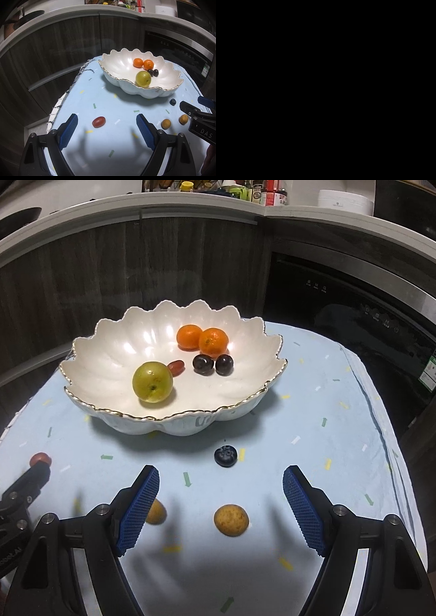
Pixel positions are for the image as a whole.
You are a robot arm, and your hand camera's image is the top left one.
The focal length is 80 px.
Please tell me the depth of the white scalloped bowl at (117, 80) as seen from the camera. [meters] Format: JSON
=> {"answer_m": 0.178}
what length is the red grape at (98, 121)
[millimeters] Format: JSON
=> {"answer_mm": 30}
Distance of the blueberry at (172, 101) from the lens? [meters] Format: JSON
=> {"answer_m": 0.183}
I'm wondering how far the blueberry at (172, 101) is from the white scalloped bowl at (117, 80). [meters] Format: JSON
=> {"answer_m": 0.177}
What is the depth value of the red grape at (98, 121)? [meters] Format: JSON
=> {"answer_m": 0.158}
